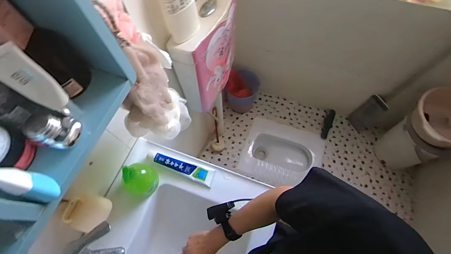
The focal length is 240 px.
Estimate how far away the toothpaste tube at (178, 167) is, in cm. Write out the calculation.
Endpoints: (149, 152), (212, 179)
True size ~ 20.7 cm
Apparent size = sqrt((212 - 149)**2 + (179 - 152)**2) = 69 px
Depth = focal length * true size / apparent size = 240 * 20.7 / 69 = 72.0 cm
